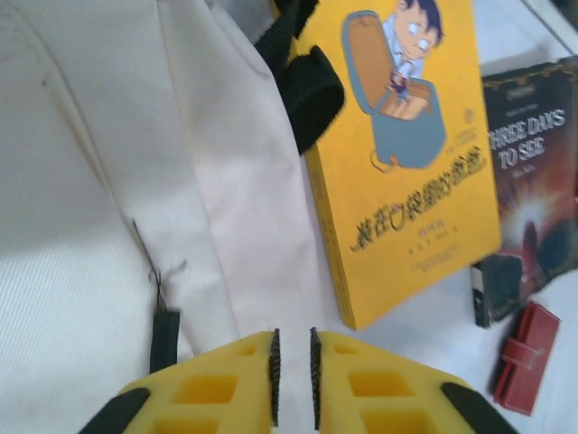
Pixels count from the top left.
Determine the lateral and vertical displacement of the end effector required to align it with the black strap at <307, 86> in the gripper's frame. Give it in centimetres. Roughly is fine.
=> 1 to the right, 6 up
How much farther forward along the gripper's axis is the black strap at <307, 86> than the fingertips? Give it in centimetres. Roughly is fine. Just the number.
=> 9
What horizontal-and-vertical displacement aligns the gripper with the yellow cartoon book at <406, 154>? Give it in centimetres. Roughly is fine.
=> 7 to the right, 1 up
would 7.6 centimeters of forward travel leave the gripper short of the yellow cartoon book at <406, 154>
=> Yes
